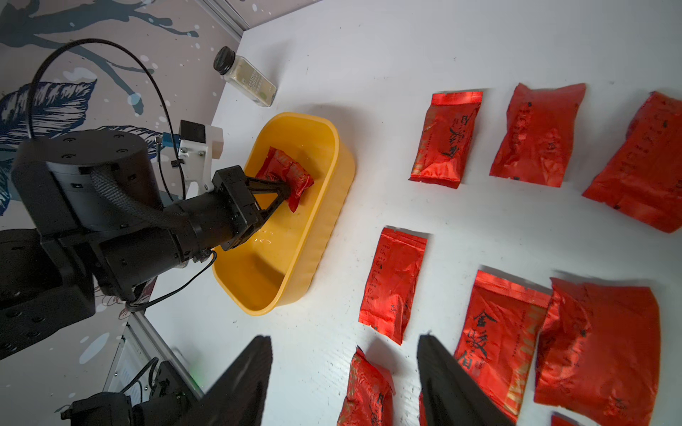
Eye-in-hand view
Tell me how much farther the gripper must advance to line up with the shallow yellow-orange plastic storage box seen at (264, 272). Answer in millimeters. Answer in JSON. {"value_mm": 228}
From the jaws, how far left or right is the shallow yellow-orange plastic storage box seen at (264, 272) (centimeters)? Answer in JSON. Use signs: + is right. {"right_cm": -12.3}
